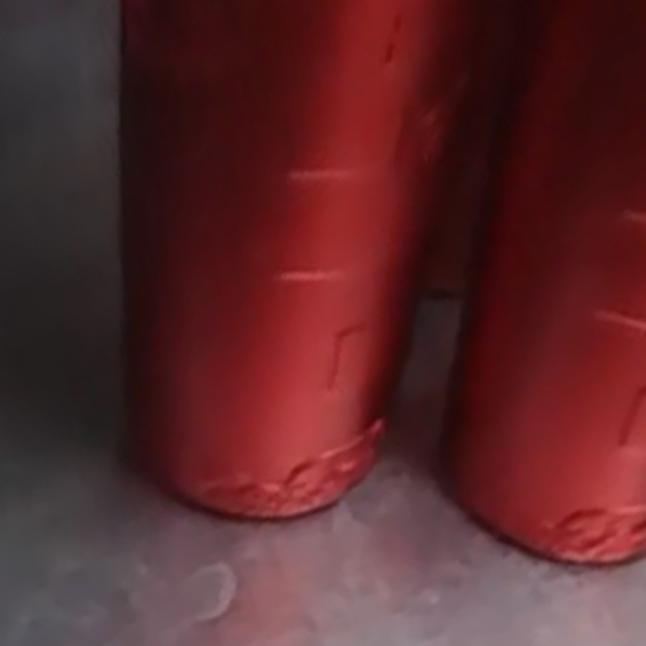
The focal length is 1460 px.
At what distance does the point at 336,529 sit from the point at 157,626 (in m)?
0.059

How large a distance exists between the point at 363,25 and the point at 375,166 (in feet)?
0.147

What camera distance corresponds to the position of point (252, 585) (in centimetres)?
39.0

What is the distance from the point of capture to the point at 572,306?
354 millimetres

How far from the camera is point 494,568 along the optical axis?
0.406m

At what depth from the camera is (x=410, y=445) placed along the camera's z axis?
16.47 inches

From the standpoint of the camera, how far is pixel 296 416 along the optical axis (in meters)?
0.376

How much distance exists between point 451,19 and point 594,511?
0.148 meters

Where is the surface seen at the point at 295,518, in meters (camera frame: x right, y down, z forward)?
(-0.008, 0.054, 0.405)

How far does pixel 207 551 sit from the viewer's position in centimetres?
39.6

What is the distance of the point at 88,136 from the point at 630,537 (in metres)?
0.237

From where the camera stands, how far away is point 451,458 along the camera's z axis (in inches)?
16.11

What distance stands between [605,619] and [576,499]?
0.034 m

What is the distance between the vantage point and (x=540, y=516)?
0.400m

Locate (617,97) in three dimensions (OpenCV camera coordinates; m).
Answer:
(0.065, -0.050, 0.324)

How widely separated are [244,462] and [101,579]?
0.049 meters

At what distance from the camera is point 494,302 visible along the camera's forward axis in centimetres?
37.3

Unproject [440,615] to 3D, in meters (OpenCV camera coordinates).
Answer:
(0.031, 0.078, 0.392)
